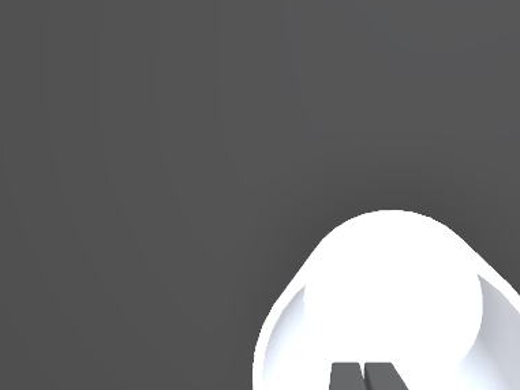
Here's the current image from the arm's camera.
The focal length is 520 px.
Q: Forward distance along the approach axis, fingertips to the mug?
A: 11.3 cm
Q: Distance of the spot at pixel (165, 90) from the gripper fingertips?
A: 17.9 cm
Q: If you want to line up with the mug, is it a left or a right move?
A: right
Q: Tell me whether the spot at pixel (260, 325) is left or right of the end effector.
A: left
